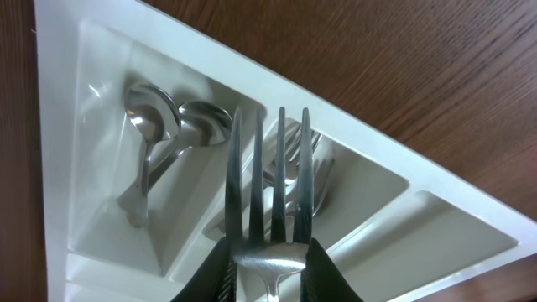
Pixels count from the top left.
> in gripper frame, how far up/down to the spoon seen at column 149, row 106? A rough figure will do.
It's 2 cm up in the gripper's frame.
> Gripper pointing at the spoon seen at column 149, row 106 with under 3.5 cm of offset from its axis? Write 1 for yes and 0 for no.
0
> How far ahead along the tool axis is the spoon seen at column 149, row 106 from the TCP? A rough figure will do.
11 cm or so.
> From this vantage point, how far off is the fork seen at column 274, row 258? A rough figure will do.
9 cm.
